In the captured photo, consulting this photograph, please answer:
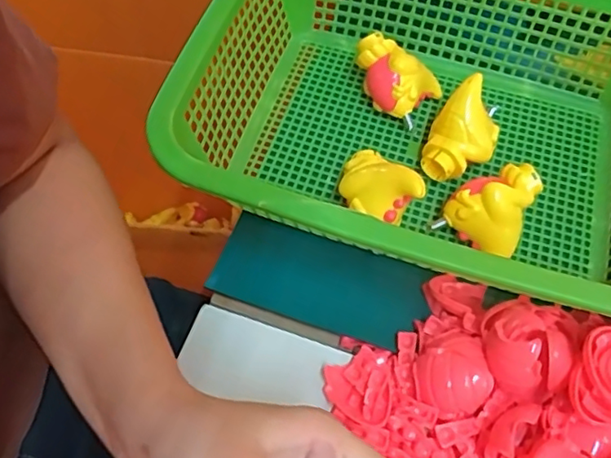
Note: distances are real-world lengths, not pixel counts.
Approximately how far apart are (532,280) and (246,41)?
0.272m

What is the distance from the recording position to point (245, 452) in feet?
0.775

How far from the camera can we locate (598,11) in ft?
1.414

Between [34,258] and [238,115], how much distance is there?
0.189m

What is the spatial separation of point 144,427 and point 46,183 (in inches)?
6.27

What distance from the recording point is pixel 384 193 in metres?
0.384

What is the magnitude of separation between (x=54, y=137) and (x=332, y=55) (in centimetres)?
25.8

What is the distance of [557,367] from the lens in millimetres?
326

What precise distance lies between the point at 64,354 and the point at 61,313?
0.068 feet

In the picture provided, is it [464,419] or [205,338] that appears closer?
[464,419]

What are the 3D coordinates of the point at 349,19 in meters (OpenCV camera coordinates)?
(0.039, -0.184, 0.497)

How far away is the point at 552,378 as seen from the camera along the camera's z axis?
0.330 m

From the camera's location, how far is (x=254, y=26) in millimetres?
445

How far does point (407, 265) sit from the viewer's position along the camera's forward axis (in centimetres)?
40.9

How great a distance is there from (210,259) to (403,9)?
0.884 feet

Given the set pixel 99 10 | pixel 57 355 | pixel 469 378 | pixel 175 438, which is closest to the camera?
pixel 175 438

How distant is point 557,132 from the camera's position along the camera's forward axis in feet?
1.628

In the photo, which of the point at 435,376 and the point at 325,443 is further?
the point at 435,376

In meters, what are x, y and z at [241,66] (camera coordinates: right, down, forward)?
(-0.049, -0.125, 0.437)

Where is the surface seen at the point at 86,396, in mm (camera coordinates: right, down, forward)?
(-104, 79, 282)

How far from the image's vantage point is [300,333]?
1.271ft

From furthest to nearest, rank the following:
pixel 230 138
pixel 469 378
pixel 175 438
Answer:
pixel 230 138 → pixel 469 378 → pixel 175 438

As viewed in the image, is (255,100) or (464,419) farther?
(255,100)
